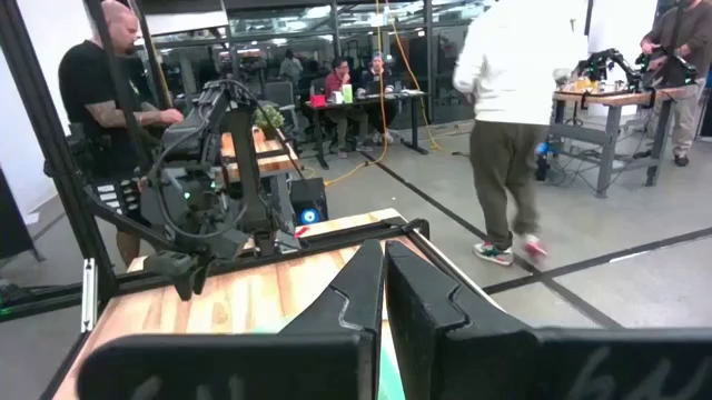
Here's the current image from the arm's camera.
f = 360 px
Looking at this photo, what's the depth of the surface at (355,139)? about 16.8 feet
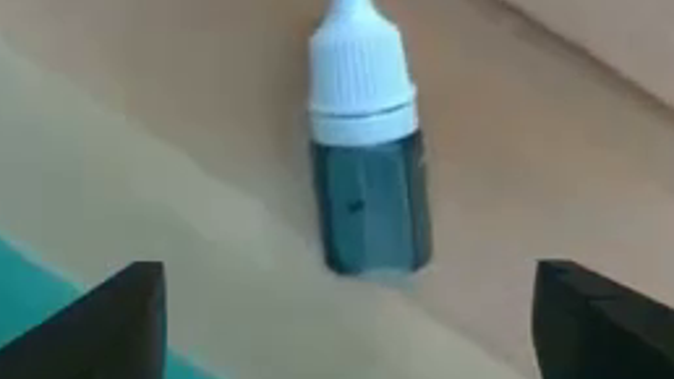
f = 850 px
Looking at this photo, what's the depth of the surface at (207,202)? about 0.5 feet
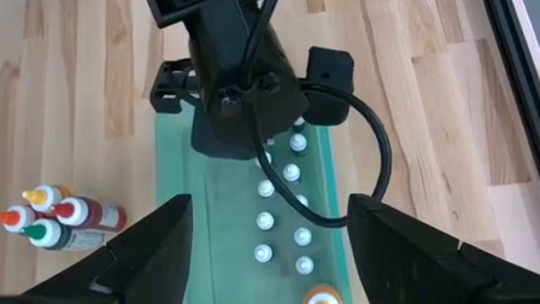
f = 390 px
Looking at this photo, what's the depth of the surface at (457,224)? about 1.4 feet
